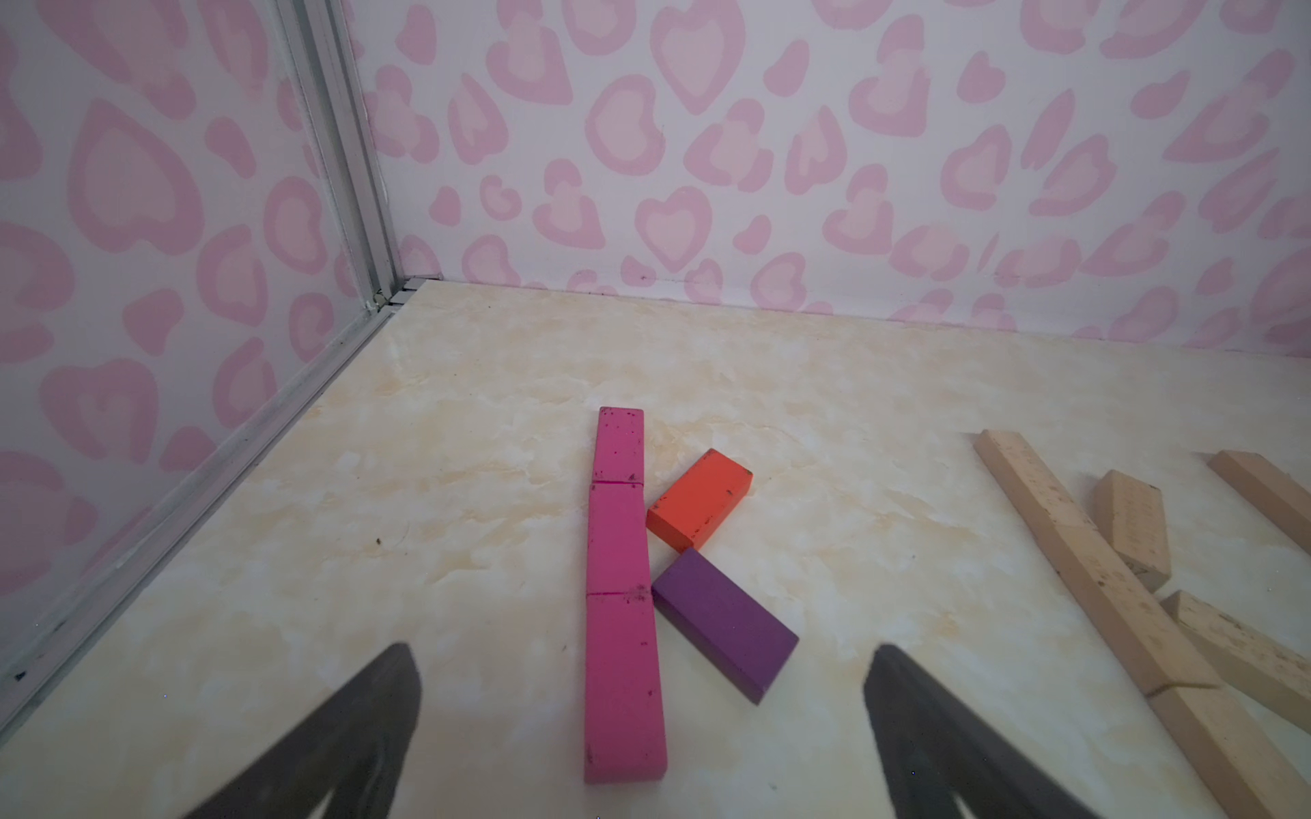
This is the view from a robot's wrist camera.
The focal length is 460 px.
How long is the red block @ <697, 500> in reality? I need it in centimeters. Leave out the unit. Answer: 6.0
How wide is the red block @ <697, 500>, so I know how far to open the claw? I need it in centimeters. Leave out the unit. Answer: 3.1
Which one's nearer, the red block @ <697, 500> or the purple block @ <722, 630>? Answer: purple block
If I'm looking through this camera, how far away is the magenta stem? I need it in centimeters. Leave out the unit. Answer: 19.6
